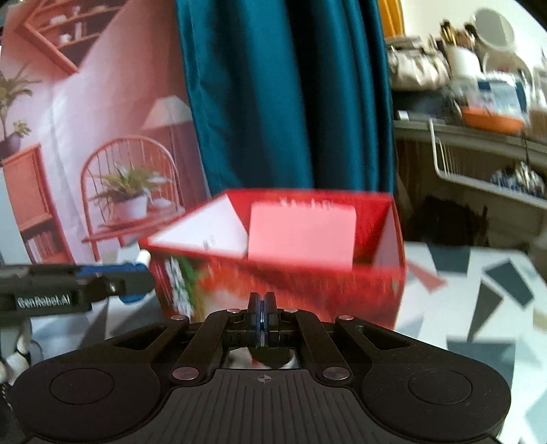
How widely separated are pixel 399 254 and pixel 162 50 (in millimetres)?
1100

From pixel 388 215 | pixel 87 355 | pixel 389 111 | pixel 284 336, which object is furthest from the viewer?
pixel 389 111

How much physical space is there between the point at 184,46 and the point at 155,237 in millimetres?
403

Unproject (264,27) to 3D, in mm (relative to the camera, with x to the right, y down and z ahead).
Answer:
(5, -385, 346)

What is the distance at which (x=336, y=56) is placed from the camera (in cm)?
37.2

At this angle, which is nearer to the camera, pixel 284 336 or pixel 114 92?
pixel 284 336

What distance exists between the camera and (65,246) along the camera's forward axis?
811 mm

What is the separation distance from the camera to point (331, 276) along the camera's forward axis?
0.666 ft

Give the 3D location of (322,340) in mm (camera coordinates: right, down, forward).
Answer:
(19, 31, 72)

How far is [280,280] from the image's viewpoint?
0.743 ft

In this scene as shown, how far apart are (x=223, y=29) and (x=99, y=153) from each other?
69.2cm

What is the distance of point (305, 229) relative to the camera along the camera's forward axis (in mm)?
407

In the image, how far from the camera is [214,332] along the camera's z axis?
0.079 meters

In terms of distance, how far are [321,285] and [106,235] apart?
3.198 ft

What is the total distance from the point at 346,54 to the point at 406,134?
228 mm

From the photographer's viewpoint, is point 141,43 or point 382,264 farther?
point 141,43

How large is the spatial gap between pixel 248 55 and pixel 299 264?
402 millimetres

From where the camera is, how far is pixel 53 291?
0.105 meters

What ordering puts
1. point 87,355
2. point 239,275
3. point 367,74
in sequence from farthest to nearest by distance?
point 367,74 → point 239,275 → point 87,355

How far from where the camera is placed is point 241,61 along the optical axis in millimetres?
401

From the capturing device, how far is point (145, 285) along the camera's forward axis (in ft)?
0.561

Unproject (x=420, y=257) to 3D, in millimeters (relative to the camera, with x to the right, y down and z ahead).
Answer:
(304, 35, 422)

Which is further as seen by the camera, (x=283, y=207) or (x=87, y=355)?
(x=283, y=207)
